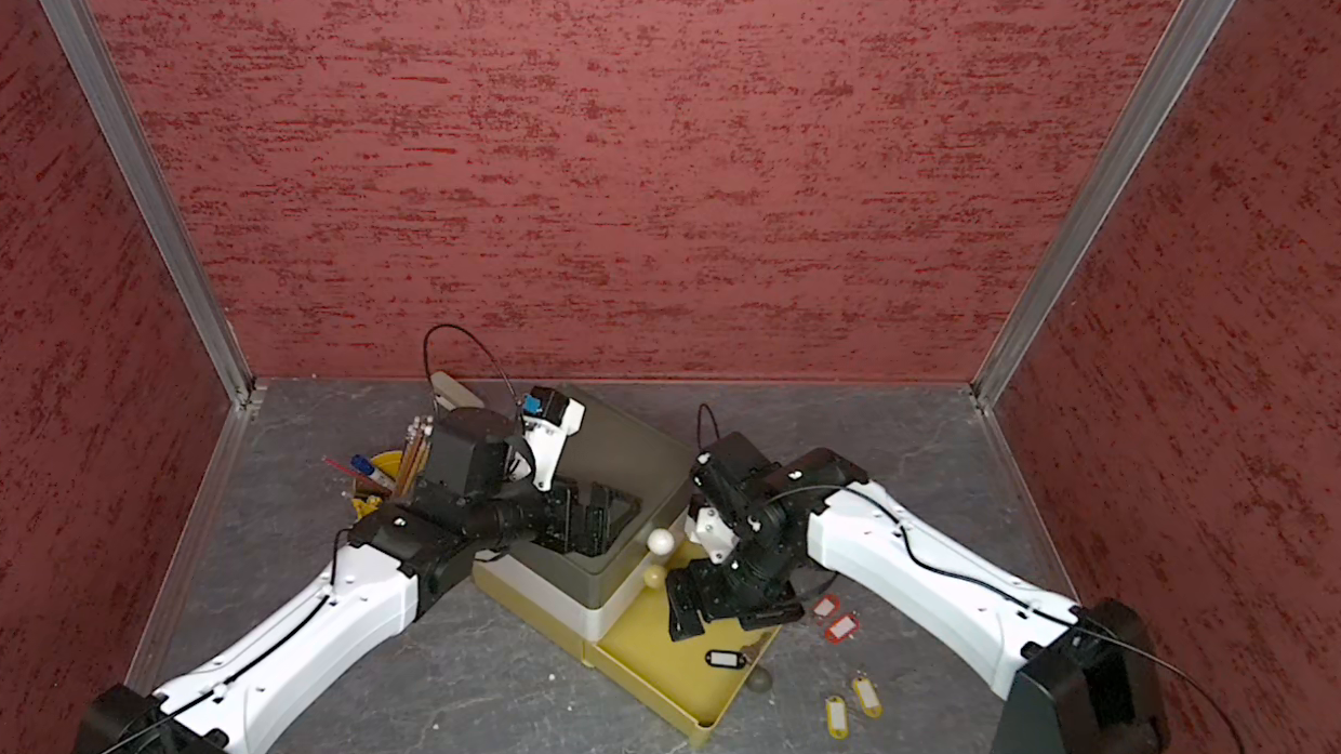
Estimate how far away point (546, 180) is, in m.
0.996
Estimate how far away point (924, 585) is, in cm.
53.1
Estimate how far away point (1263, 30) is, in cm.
78.0
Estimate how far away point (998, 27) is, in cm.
85.5
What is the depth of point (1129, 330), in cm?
96.7
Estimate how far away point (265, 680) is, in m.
0.473
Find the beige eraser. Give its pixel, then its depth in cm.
(443, 388), 118.4 cm
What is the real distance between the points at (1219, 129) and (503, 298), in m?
0.857
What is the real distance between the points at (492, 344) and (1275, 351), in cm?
93.7
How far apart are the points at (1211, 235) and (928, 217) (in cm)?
30.4
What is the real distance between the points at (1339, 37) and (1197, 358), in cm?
31.0
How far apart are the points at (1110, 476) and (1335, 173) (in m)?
0.403
